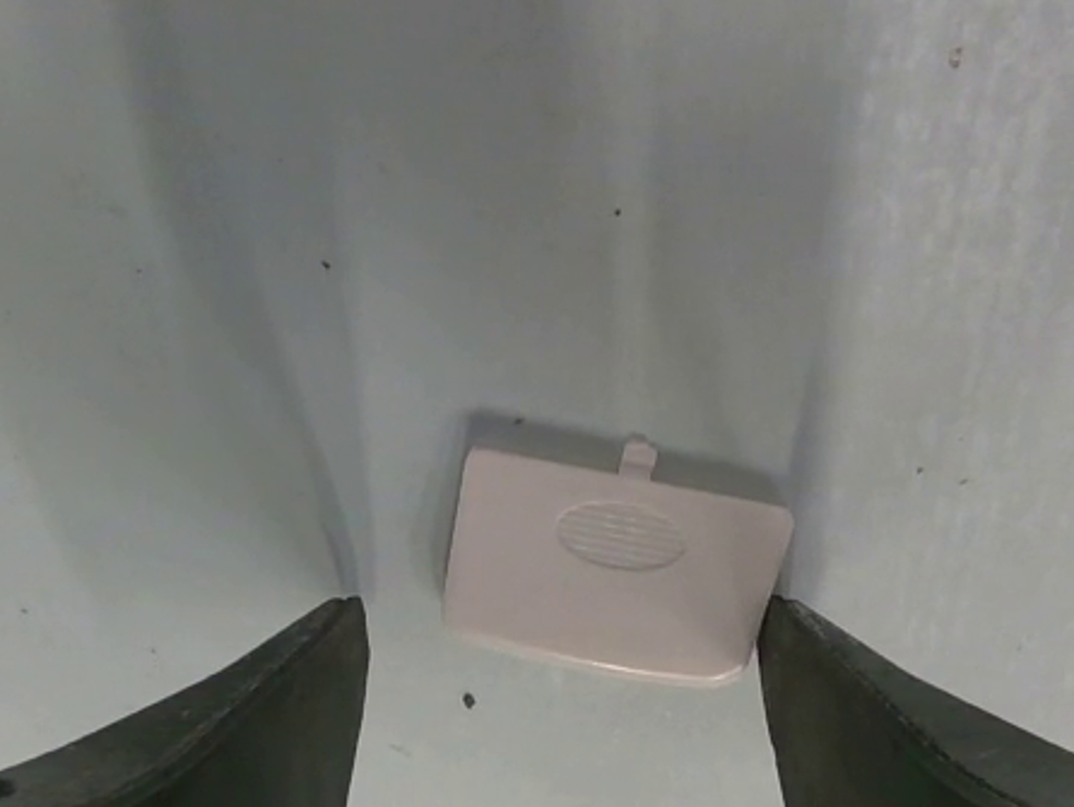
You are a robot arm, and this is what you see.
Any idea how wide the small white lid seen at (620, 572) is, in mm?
51 mm
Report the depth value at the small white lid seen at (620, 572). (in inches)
5.9 in
